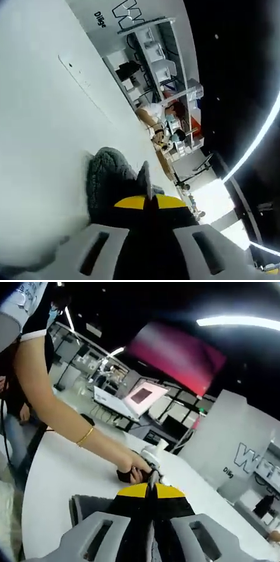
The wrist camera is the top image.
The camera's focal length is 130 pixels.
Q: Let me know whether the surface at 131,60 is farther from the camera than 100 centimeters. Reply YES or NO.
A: YES
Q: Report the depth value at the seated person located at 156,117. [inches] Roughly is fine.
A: Its depth is about 65 inches.
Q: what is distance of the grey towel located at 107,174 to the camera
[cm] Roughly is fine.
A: It's about 13 centimeters away.
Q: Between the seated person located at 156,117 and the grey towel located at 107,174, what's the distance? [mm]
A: About 1576 millimeters.
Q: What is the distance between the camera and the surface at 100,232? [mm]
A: I'd estimate 55 millimeters.
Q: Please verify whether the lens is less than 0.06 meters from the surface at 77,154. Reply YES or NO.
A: NO
